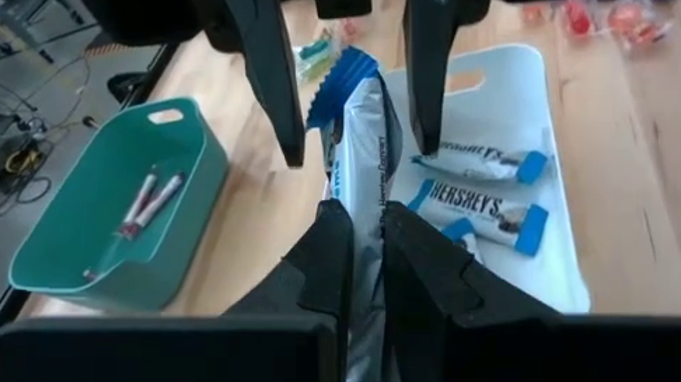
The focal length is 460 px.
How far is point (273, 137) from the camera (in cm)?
47.7
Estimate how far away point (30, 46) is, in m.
3.760
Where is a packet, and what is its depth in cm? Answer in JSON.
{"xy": [506, 220], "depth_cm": 28.8}
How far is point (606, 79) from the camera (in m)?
0.344
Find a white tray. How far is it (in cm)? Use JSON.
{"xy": [509, 101], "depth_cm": 32.4}
